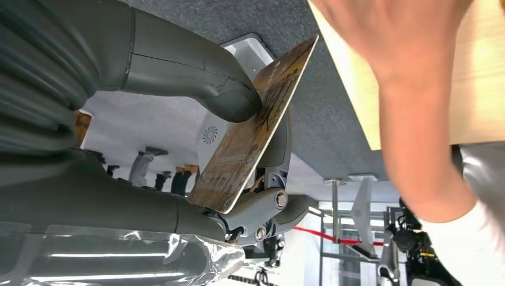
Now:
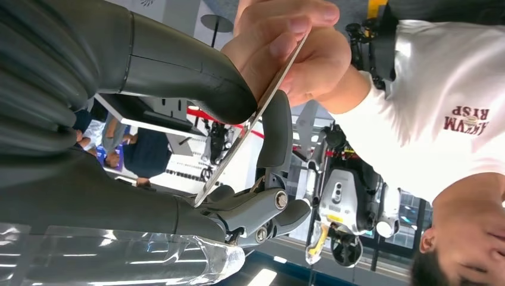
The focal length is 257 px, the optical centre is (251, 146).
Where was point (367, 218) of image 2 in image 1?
out of view
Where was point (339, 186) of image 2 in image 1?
out of view
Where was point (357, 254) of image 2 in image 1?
out of view
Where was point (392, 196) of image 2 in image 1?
out of view
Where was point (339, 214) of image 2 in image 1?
out of view
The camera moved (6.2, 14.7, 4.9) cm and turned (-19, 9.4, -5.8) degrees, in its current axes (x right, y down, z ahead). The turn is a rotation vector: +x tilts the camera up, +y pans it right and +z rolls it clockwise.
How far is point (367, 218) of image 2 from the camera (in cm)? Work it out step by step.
Match in image 1: out of view, so can't triangulate
Depth by eye ≈ 166.2 cm
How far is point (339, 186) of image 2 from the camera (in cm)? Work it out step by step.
Match in image 1: out of view, so can't triangulate
Depth by eye ≈ 174.2 cm
